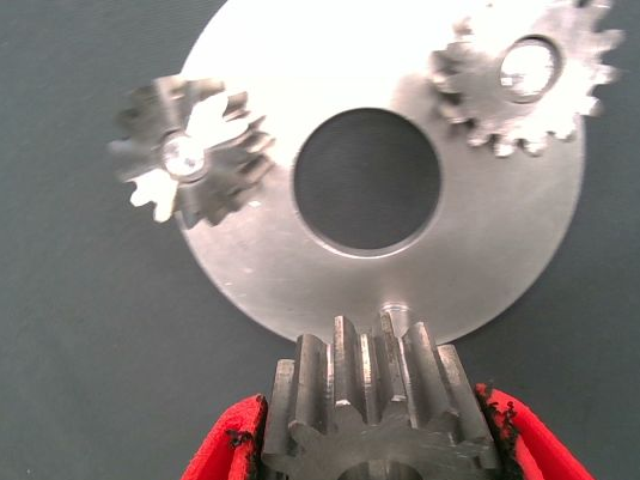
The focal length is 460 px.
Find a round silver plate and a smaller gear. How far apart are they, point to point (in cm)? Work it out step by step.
Round silver plate: pixel (311, 60), depth ≈ 14.0 cm
Smaller gear: pixel (194, 158), depth ≈ 12.9 cm
Offset across the image ≈ 4.6 cm
Depth offset = 14.0 - 12.9 = 1.1 cm
Straight-line distance = sqrt(offset across the image^2 + depth offset^2) = sqrt(4.6^2 + 1.1^2) = 4.7 cm
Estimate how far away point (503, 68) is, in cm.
11.4
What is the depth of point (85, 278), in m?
0.194
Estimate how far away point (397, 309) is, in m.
0.175
